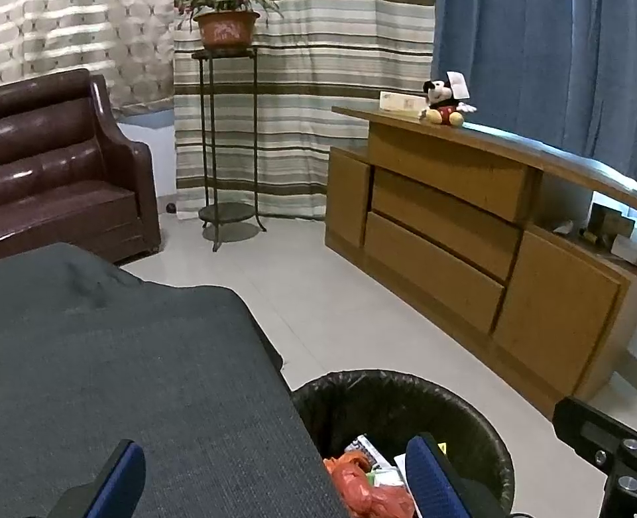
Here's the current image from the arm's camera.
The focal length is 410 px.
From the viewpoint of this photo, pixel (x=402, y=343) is 1.3 m away.
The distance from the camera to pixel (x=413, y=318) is 1.4 m.
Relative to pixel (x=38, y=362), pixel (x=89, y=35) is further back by 1.4 m.
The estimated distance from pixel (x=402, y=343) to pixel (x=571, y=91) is 1.0 m.
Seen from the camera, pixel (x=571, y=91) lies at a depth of 1.1 m.
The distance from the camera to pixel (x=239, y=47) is 1.5 m.
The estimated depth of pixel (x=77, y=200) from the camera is 1.5 m.
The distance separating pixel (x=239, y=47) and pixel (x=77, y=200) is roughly 0.9 m.
